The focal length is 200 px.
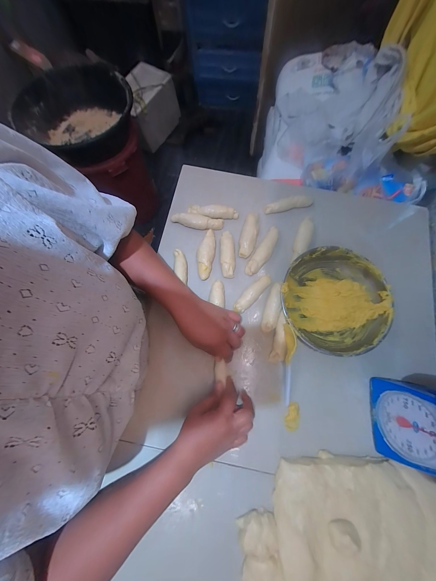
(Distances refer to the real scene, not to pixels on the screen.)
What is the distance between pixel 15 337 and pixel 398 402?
52.1 centimetres

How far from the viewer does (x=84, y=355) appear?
0.22 meters

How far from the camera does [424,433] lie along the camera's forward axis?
0.30 meters

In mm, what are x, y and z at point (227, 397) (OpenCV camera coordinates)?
(16, 177, 335)

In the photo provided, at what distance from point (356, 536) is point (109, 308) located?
1.573 feet

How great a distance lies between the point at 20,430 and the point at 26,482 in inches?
2.14

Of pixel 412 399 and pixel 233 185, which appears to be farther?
pixel 233 185

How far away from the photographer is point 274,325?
39.6 cm

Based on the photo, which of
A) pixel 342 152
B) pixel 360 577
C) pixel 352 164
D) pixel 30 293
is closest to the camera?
pixel 30 293

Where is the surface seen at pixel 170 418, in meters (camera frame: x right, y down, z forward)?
(-0.088, 0.235, 0.373)

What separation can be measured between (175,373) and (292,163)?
0.68m

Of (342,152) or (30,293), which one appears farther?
(342,152)

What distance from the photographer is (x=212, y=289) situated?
1.336 feet

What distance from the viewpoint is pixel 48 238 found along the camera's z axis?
0.21 metres

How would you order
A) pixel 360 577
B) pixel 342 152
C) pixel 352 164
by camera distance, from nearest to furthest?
pixel 360 577 < pixel 352 164 < pixel 342 152

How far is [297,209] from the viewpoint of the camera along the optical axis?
465mm

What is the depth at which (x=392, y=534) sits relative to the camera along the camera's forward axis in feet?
1.01

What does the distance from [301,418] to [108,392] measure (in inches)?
12.92

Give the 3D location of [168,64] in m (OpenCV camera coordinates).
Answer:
(-0.392, -1.802, 1.615)

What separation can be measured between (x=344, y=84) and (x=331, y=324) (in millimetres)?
707

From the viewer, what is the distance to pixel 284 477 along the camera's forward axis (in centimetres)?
33.5

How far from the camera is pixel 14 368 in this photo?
169 millimetres

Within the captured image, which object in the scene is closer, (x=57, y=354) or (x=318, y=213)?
(x=57, y=354)
